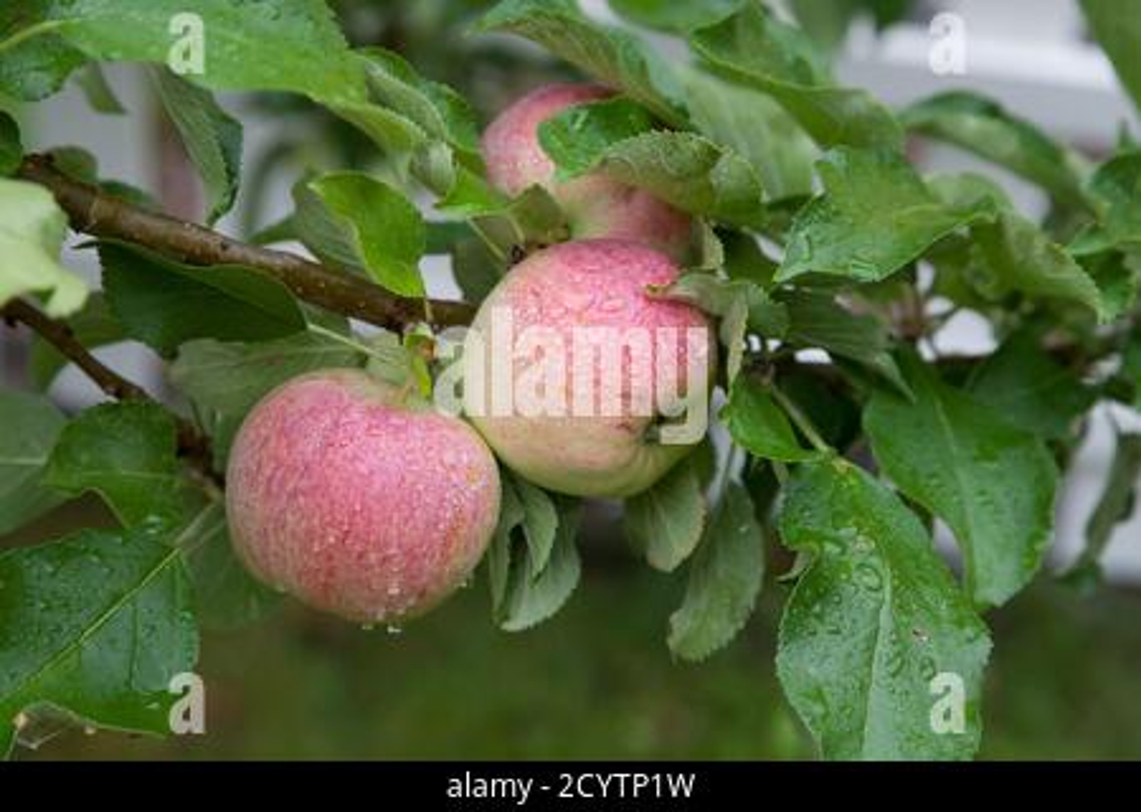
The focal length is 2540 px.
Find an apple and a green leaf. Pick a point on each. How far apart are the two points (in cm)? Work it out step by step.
Apple: pixel (358, 498), depth ≈ 63.6 cm
Green leaf: pixel (873, 625), depth ≈ 62.5 cm
Offset across the image ≈ 13.1 cm
Depth offset = 63.6 − 62.5 = 1.1 cm
Straight-line distance = √(offset across the image² + depth offset²) = √(13.1² + 1.1²) = 13.1 cm
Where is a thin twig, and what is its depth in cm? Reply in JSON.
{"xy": [232, 252], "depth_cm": 66.8}
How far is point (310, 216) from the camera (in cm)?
68.9
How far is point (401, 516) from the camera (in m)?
0.639
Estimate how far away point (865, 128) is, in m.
0.722
